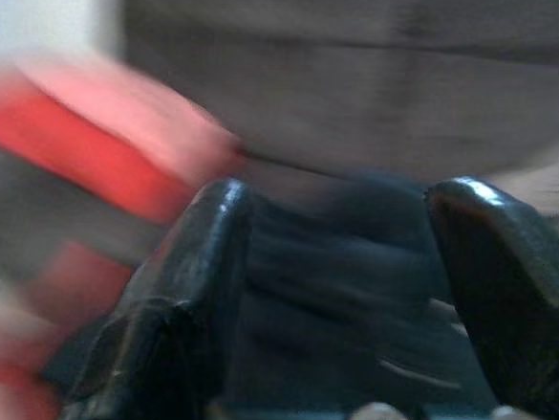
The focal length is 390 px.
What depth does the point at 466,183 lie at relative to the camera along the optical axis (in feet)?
0.291

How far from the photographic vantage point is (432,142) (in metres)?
0.812

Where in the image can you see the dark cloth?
[341,289]

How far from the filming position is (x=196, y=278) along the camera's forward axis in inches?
2.42

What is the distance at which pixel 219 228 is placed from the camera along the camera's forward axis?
0.234 feet

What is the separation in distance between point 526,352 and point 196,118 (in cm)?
93.9

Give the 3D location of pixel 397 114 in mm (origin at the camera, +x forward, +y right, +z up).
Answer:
(823, 255, 207)

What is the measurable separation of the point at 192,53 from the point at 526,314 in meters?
0.999

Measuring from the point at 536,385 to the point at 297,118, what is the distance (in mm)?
855

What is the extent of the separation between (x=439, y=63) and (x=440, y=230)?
828mm

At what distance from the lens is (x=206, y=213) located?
7.5cm

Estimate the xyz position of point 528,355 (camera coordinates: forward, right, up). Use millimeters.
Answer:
(64, 42, -24)

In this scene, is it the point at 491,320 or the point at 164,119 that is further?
the point at 164,119

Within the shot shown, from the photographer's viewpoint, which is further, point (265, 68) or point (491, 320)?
point (265, 68)

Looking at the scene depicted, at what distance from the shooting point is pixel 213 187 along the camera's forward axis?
8.7 centimetres

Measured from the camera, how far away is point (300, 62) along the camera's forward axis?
85.2cm

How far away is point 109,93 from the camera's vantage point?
819 millimetres
